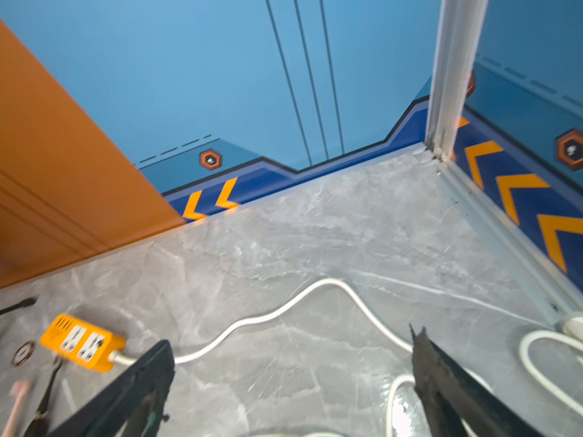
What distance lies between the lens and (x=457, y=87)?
417mm

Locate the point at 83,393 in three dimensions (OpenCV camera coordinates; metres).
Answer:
(-0.324, 0.255, 0.391)

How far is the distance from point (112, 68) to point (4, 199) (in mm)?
353

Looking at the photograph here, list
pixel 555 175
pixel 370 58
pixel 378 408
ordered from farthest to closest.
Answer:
pixel 370 58 → pixel 555 175 → pixel 378 408

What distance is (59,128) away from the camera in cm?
40.0

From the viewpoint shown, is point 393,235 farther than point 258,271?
No

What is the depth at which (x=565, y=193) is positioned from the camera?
307mm

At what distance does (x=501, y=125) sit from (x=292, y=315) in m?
0.419

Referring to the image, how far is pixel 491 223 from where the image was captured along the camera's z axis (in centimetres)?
38.2

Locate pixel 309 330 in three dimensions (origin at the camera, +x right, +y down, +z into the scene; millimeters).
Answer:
(25, 147, 348)

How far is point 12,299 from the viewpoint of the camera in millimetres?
574

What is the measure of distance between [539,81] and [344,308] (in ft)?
1.207

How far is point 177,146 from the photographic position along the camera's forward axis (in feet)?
1.497

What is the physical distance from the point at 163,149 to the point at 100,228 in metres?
0.263

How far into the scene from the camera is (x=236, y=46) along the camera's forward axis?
14.35 inches

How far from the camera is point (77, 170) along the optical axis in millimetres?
455

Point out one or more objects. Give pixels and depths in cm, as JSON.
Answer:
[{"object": "orange power strip", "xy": [82, 342], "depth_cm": 40.9}]

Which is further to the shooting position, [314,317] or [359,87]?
[359,87]
